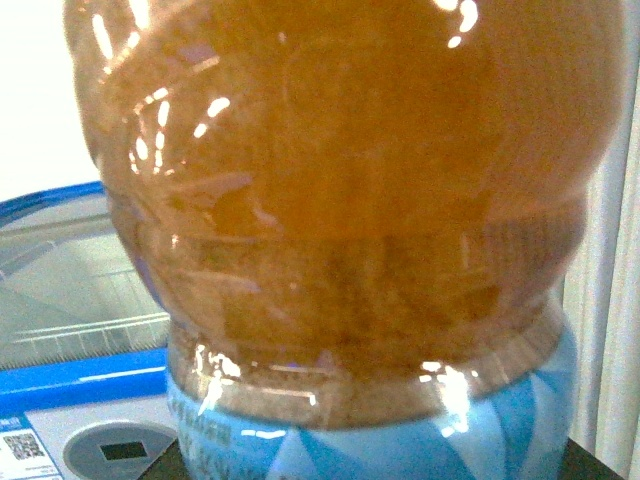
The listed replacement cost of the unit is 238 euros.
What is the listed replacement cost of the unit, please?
The listed replacement cost of the unit is 238 euros.
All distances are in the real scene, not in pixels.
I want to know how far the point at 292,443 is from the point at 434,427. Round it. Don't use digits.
three centimetres
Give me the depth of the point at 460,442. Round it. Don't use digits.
nine centimetres
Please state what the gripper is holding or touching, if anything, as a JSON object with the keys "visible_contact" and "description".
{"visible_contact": "unclear", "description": "A large, glossy brown object with a blue lower part fills the foreground, but no gripper fingers can be clearly identified, so contact cannot be confirmed."}
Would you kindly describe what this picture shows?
The picture shows a close view of a glossy brown object with a blue lower part, with a white and blue appliance-like item bearing a small dark display behind it on the left and a pale, vertically ridged surface on the right.
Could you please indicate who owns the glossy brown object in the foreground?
The owner of the object cannot be determined from the photo.
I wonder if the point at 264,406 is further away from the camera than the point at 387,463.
yes
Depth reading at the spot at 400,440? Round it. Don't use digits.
nine centimetres
